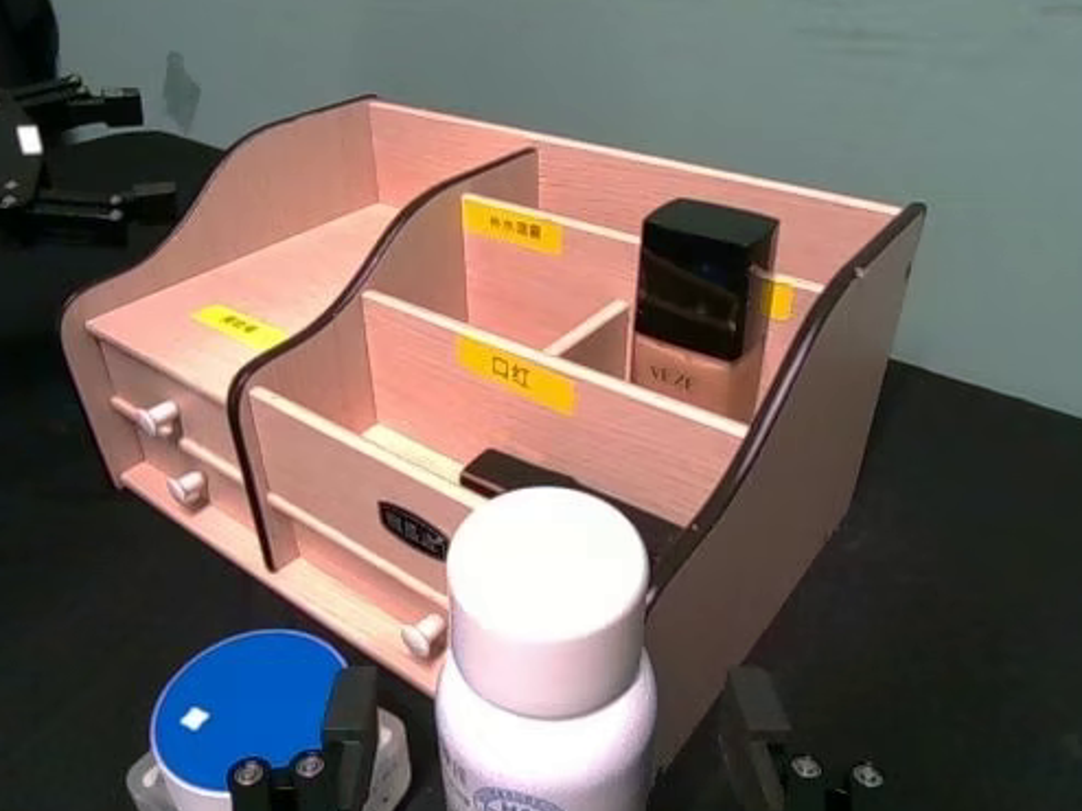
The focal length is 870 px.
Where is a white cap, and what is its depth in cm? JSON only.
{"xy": [548, 562], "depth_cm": 14.5}
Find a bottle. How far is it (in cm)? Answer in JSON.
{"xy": [548, 693], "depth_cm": 14.4}
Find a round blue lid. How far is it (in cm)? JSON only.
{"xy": [250, 698], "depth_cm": 23.7}
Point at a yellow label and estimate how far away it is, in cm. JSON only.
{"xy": [528, 380], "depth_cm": 28.8}
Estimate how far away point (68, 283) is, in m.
0.587
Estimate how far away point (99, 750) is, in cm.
28.3
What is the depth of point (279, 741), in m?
0.225
